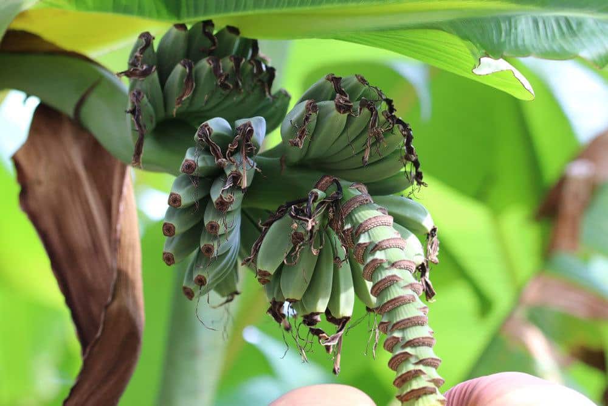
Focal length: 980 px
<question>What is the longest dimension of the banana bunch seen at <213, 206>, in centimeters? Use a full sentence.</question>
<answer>The actual length of the banana bunch seen at <213, 206> is close to 19.9 cm.</answer>
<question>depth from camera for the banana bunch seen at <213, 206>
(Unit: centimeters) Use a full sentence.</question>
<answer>Along the camera's viewing axis, the banana bunch seen at <213, 206> is 109.7 cm out.</answer>
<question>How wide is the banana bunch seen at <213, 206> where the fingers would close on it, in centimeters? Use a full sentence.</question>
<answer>For the banana bunch seen at <213, 206>, the width is 9.7 cm.</answer>
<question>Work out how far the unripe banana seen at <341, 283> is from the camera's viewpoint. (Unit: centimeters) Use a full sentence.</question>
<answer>Relative to the camera, the unripe banana seen at <341, 283> sits at a depth of 110.1 cm.</answer>
